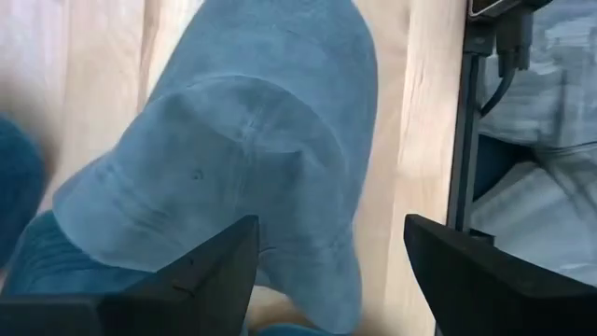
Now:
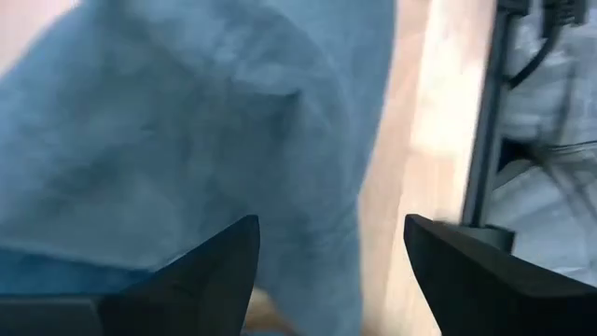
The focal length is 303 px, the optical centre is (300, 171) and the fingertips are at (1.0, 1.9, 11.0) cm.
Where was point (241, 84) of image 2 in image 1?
[257, 146]
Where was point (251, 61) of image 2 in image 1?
[267, 131]
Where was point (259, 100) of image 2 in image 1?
[274, 156]
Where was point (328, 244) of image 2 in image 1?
[327, 255]
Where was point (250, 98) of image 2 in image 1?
[264, 155]
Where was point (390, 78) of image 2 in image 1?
[376, 118]
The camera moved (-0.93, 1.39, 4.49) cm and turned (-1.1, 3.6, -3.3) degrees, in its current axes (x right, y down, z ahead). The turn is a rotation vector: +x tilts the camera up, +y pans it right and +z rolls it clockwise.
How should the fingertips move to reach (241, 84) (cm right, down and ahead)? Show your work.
Match in image 1: (257, 146)
Lens distortion: small
Corrected for the turn = (257, 146) rotated by (1.1, -3.6, 3.3) degrees = (239, 137)
Disparity in y = 137 − 84 = 53 px
Pixels from centre = 137 − 171 = -34 px
Depth = (focal length × move down − pixels from centre × move ahead) / disparity = (303 × 1.39 − (-34) × 4.49) / 53 = (421.17 − (-152.66)) / 53 = 573.83 / 53 = 10.8 cm
Right of the camera = (x − centre x) × depth / focal length = (241 − 300) × 10.8 / 303 = -2.1 cm
Down from the camera = (y − centre y) × depth / focal length = (84 − 171) × 10.8 / 303 = -3.1 cm
From the fingertips = (right, down, depth) − fingertips = (-2.1, -3.1, 10.8) − (1.0, 1.9, 11.0) = (-3.1, -5.0, -0.2) cm
Between the fingers? no
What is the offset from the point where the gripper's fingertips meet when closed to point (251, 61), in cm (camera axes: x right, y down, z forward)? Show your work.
Match in image 1: (267, 131)
Lens distortion: small
Corrected for the turn = (267, 131) rotated by (1.1, -3.6, 3.3) degrees = (250, 122)
Disparity in y = 122 − 61 = 61 px
Pixels from centre = 122 − 171 = -49 px
Depth = (focal length × move down − pixels from centre × move ahead) / disparity = (303 × 1.39 − (-49) × 4.49) / 61 = (421.17 − (-220.01)) / 61 = 641.18 / 61 = 10.5 cm
Right of the camera = (x − centre x) × depth / focal length = (251 − 300) × 10.5 / 303 = -1.7 cm
Down from the camera = (y − centre y) × depth / focal length = (61 − 171) × 10.5 / 303 = -3.8 cm
From the fingertips = (right, down, depth) − fingertips = (-1.7, -3.8, 10.5) − (1.0, 1.9, 11.0) = (-2.7, -5.7, -0.5) cm
Between the fingers? no
